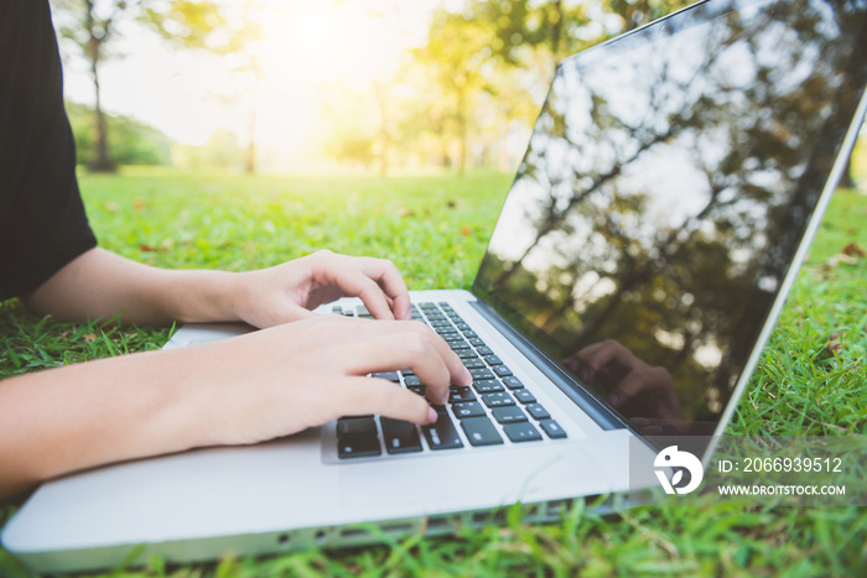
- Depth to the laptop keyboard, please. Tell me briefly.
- Somewhere near 29.5 centimetres.
